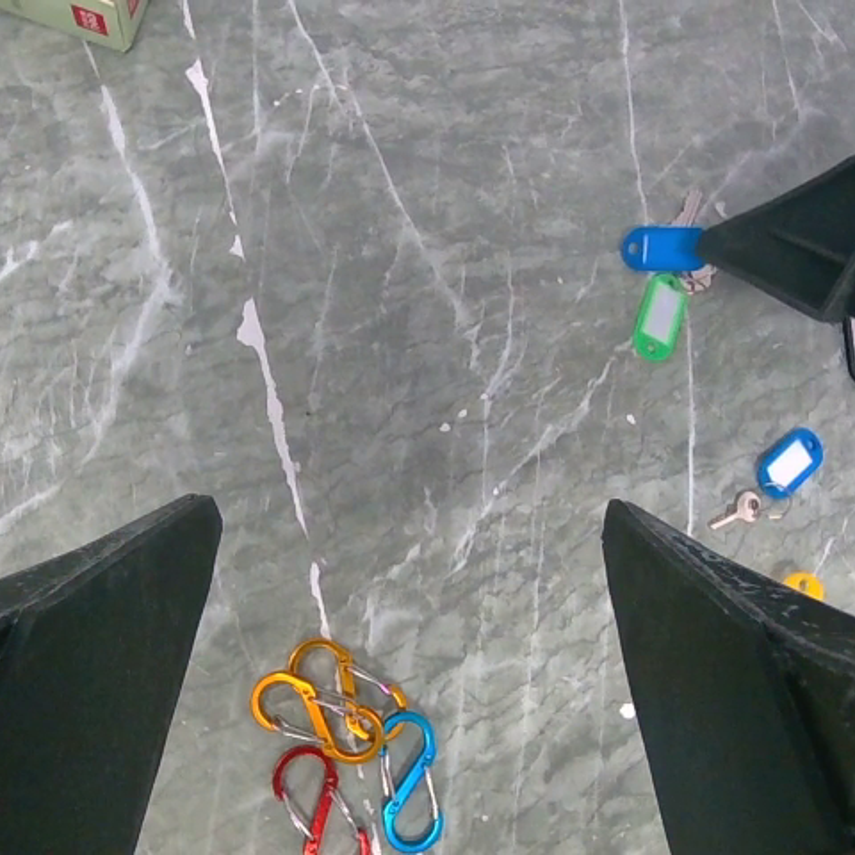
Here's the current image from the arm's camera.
Would moving the red clip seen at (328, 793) leftward in the camera view bring it horizontally closer to the blue tag seen at (654, 248)? -> No.
If I'm looking into the lens and want the blue tag seen at (654, 248) moved next to the blue carabiner, do I move it to my left or right? -> Right.
Starting above the blue carabiner, does the gripper need to move left in the image to reach the green tag seen at (661, 310)? -> No.
Suppose the lens faces north horizontally: is the green tag seen at (661, 310) more to the west or east of the image centre? -> East.
If the red clip were moved to the opposite side of the gripper, would it then be to the right of the gripper from the camera's view? -> Yes.
Reading the picture downward from its upper edge, which comes last, the green tag seen at (661, 310) or the blue carabiner? -> The blue carabiner.
